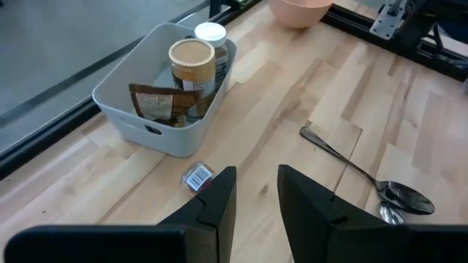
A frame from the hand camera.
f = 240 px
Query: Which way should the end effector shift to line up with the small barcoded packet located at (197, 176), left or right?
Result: For the small barcoded packet located at (197, 176), it's left.
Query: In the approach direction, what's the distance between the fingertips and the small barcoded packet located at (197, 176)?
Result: About 6.0 in, forward only.
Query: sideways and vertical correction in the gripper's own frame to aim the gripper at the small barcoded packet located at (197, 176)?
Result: In the end effector's frame, pointing the fingers straight at the small barcoded packet located at (197, 176) calls for a shift of 2.2 in left and 3.5 in down.
